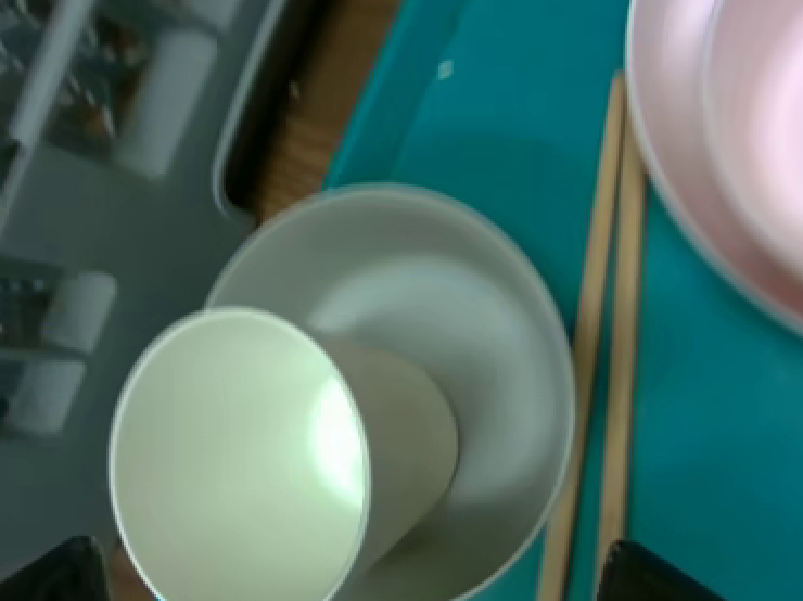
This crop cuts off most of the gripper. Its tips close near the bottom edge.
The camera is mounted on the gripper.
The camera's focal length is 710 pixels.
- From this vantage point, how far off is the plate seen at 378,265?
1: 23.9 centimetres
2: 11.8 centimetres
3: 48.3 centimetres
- 1
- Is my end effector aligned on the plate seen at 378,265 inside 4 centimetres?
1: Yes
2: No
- 1
